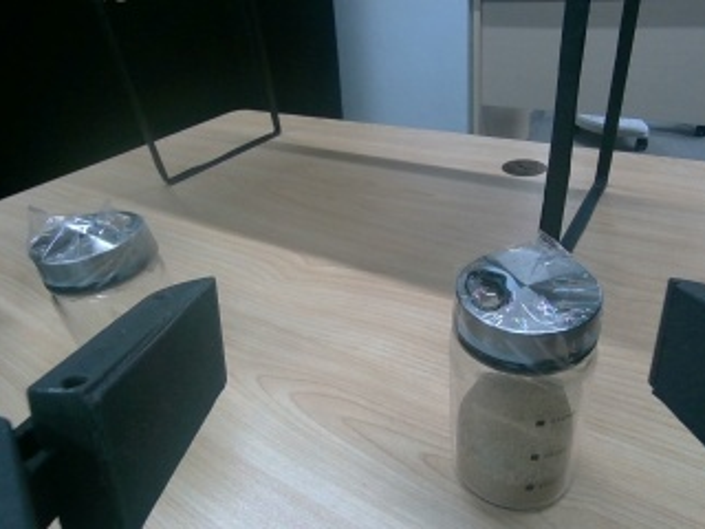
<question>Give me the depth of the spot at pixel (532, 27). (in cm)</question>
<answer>152.7 cm</answer>
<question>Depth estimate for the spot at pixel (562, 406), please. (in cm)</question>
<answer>19.5 cm</answer>
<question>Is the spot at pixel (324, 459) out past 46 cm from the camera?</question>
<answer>no</answer>
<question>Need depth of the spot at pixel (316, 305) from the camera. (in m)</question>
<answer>0.406 m</answer>
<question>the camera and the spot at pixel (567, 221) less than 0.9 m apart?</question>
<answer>yes</answer>
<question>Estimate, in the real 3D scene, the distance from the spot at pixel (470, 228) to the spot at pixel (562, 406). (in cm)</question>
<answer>30.4 cm</answer>
